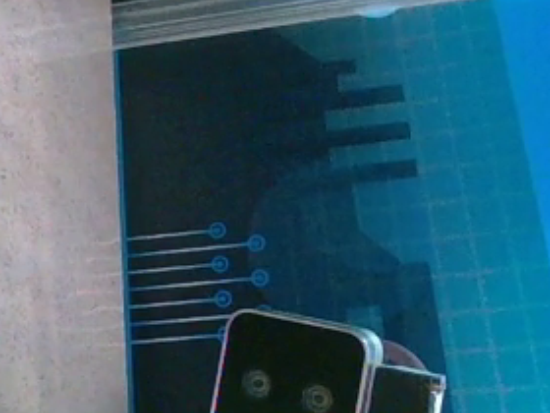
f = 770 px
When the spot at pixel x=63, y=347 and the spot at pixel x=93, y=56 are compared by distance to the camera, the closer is the spot at pixel x=63, y=347.
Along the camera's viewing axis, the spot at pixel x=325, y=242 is 80 cm out.
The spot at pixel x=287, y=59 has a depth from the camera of 86 cm.
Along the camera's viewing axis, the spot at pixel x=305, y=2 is 86 cm out.
